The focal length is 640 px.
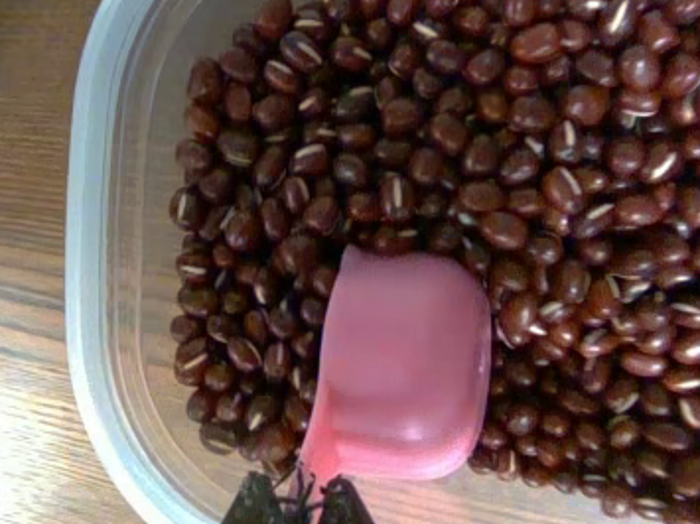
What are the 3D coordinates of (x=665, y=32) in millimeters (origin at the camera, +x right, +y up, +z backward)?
(50, 37, -106)

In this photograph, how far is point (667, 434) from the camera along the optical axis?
0.379 feet

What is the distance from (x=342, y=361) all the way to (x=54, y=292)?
13.2 centimetres

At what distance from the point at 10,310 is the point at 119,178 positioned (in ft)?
0.414

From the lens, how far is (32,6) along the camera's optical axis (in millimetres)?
198

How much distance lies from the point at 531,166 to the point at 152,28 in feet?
0.225

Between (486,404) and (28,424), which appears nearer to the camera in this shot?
(486,404)

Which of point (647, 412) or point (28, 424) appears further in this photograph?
point (28, 424)

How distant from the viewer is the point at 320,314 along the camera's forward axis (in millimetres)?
120

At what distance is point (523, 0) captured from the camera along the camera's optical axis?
11.0cm

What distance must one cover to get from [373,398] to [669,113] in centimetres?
6.8

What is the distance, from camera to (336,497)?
0.273 ft

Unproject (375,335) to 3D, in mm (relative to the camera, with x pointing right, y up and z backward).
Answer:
(4, -13, -110)

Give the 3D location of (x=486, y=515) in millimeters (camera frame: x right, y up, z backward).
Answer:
(35, -66, -166)

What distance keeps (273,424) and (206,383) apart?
16 mm

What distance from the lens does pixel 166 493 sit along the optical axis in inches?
4.24

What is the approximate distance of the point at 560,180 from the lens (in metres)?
0.112

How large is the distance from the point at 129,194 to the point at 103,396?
0.118 ft

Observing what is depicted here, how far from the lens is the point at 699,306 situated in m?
0.111

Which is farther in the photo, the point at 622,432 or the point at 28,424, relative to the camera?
the point at 28,424

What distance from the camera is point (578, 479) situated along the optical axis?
0.123 m
